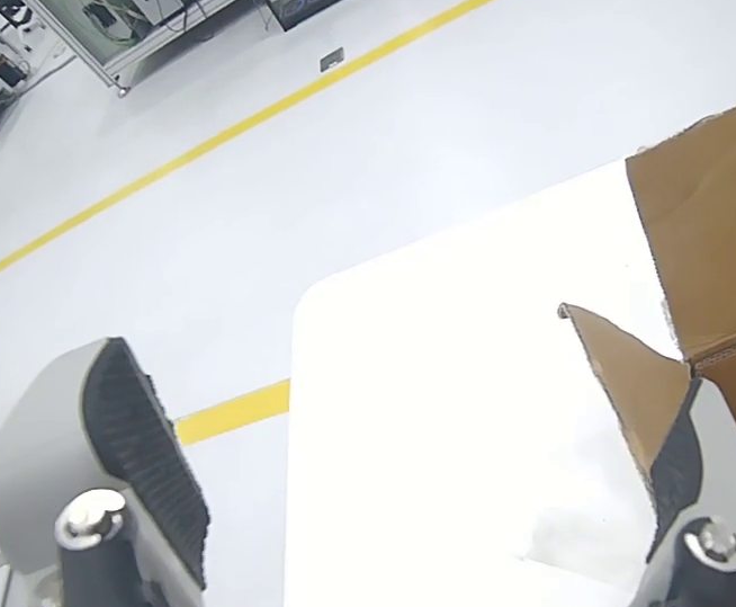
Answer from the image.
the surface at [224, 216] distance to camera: 7.0 feet.
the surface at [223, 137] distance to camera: 8.2 feet.
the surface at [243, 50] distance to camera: 9.6 feet.
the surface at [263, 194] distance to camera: 6.9 feet.
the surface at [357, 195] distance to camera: 6.0 feet.
